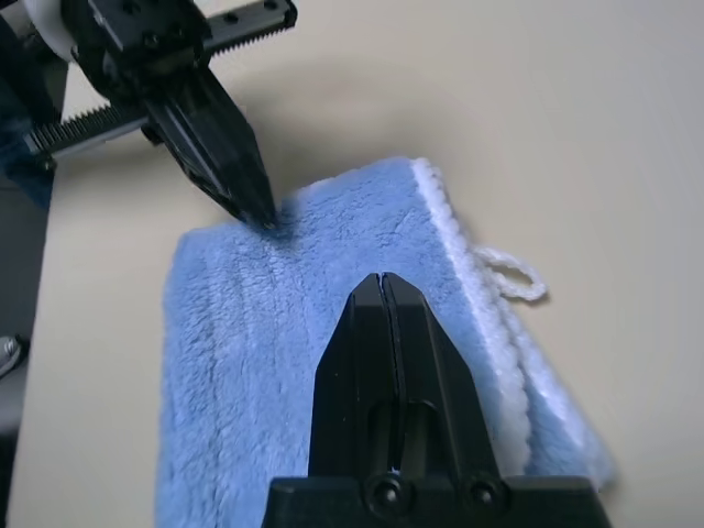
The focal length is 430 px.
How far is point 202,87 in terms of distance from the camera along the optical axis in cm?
18.9

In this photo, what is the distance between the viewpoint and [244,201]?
0.185 meters

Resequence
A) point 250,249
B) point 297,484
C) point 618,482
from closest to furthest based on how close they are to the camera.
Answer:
point 297,484
point 618,482
point 250,249

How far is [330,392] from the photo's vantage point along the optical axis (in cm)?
8.5

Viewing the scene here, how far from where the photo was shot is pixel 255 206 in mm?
187

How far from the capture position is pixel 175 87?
0.186m

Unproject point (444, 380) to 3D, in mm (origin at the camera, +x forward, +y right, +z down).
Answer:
(84, 19, 23)

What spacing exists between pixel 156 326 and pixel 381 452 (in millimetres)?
171

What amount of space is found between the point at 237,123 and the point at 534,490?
17.3 cm

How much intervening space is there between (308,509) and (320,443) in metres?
0.013

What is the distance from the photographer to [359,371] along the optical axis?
0.086 meters

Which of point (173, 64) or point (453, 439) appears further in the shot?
point (173, 64)

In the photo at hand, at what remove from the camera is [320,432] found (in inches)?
3.02

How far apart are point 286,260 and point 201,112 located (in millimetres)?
73

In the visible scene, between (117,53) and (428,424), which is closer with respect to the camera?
(428,424)

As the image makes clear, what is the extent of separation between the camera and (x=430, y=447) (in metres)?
0.078

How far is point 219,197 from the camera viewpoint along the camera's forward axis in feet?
0.638

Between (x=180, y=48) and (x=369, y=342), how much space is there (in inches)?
6.13

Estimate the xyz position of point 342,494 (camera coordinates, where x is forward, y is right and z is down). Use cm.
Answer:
(6.2, -0.1, 3.3)

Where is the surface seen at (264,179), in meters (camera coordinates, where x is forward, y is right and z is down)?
(0.188, -0.035, -0.036)

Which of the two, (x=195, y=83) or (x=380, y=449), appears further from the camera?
(x=195, y=83)

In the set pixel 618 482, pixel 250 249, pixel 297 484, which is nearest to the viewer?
pixel 297 484
